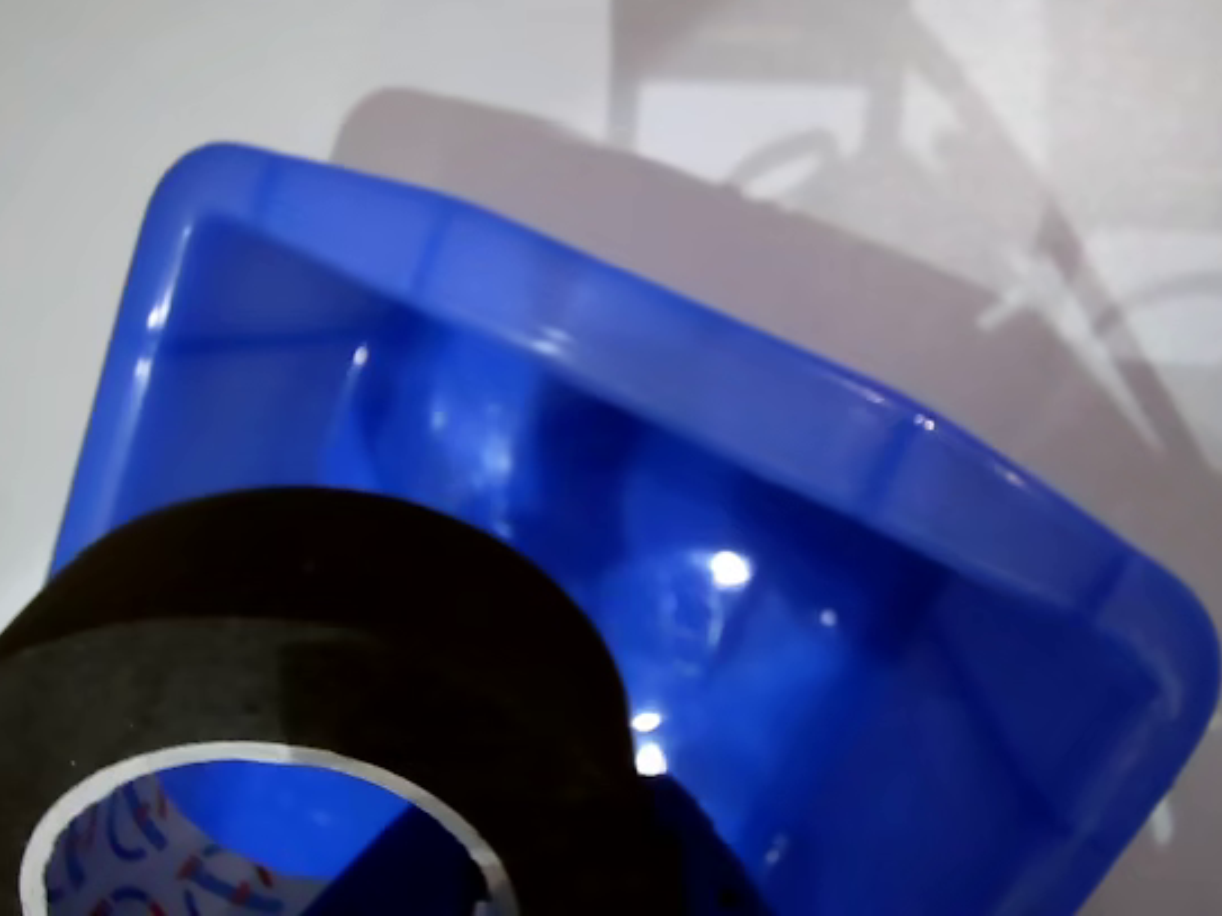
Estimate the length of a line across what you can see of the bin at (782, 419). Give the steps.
Physical size: about 12.9 cm
Opposite edges: (119, 306), (1153, 805)
Apparent size = sqrt((1153 - 119)^2 + (805 - 306)^2) = 1148 px
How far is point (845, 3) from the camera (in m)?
0.118
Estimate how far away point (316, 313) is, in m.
0.127
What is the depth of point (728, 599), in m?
0.138
